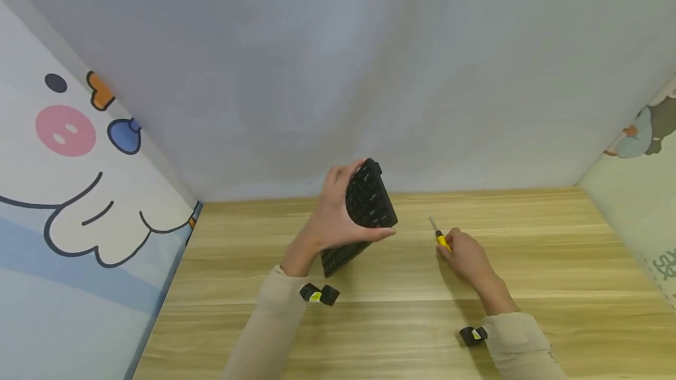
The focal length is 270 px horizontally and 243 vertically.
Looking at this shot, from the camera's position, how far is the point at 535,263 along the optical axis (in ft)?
1.81

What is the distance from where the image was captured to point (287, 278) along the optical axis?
373 mm

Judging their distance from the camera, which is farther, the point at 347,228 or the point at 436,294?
the point at 436,294

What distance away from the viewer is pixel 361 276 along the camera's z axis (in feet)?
2.05

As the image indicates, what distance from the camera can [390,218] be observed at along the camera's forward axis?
1.157 ft

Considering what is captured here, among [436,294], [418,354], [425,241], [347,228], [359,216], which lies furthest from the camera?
[425,241]

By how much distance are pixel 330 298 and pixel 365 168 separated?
224 millimetres

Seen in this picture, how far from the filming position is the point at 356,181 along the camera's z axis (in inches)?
17.13

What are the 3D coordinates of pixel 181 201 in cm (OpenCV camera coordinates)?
(-40.2, 2.9, 67.0)

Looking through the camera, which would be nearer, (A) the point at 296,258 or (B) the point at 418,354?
(A) the point at 296,258

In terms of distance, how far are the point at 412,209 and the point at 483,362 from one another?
35.5 centimetres

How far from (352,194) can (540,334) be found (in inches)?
14.20

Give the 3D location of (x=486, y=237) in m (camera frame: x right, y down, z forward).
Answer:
(0.320, 0.116, 0.599)

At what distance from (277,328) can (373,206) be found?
0.22 m

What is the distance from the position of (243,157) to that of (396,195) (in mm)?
381

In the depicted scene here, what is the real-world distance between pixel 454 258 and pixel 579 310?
23.7 cm

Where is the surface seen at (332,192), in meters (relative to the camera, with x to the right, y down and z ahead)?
(-0.015, 0.003, 0.395)

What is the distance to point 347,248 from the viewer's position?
458 millimetres

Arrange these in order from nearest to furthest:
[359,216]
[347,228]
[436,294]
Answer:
[347,228] → [359,216] → [436,294]

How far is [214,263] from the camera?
630 mm

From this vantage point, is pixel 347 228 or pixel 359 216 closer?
pixel 347 228

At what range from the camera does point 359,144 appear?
59.3cm

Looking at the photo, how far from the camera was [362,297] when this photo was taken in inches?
23.18
